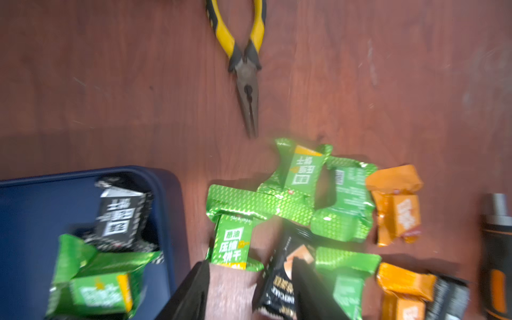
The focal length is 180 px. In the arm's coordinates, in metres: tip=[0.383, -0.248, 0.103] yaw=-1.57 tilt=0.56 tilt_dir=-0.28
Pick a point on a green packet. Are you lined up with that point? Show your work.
Green packet: at (96, 281)
Where the gripper would land: (239, 225)
Offset right in the image ~ -0.113 m
Offset up in the image ~ -0.033 m
Image right, in the arm's axes = (cos(yaw), sin(yaw)) = (cos(-1.57), sin(-1.57)) = (0.001, -1.000)
Image up, in the arm's axes = (-sin(yaw), cos(yaw)) = (1.000, 0.001)
Move = offset right * image right + offset up * image up = -0.113 * (0.001, -1.000) + (-0.033) * (1.000, 0.001) = (-0.033, 0.113) m
Goal = tip + move = (0.383, -0.248) + (-0.033, 0.113) = (0.350, -0.135) m
Distance to move = sqrt((-0.033)**2 + 0.113**2) = 0.118 m
Lined up (within 0.02 m)? 0.118 >= 0.02, so no
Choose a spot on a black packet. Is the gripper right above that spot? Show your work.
Black packet: at (447, 308)
Where the gripper would land: (239, 225)
Offset right in the image ~ 0.234 m
Offset up in the image ~ -0.097 m
Image right, in the arm's axes = (cos(yaw), sin(yaw)) = (cos(-1.57), sin(-1.57)) = (0.001, -1.000)
Image up, in the arm's axes = (-sin(yaw), cos(yaw)) = (1.000, 0.001)
Move = offset right * image right + offset up * image up = 0.234 * (0.001, -1.000) + (-0.097) * (1.000, 0.001) = (-0.097, -0.234) m
Goal = tip + move = (0.383, -0.248) + (-0.097, -0.234) = (0.286, -0.482) m
Distance to move = sqrt((-0.097)**2 + (-0.234)**2) = 0.253 m
Lined up (within 0.02 m)? 0.253 >= 0.02, so no
